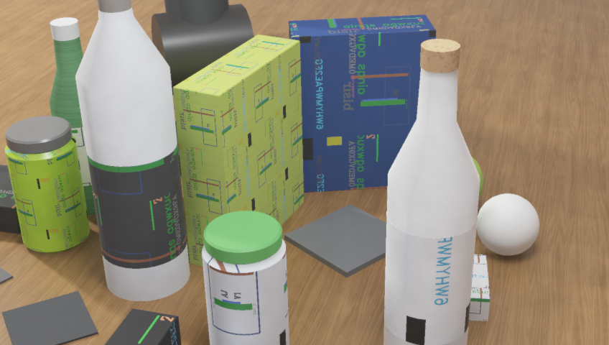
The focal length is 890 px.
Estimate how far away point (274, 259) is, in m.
0.747
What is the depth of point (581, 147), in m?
1.195
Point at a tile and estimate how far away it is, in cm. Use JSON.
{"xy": [342, 240], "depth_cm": 98.8}
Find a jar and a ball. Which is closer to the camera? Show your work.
Jar: pixel (245, 280), depth: about 73.8 cm
Ball: pixel (508, 224), depth: about 92.6 cm
Comparison: 73.8 < 92.6
Closer to the camera: jar
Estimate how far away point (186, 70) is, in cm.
107.6
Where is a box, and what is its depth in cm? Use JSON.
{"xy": [241, 136], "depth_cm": 90.3}
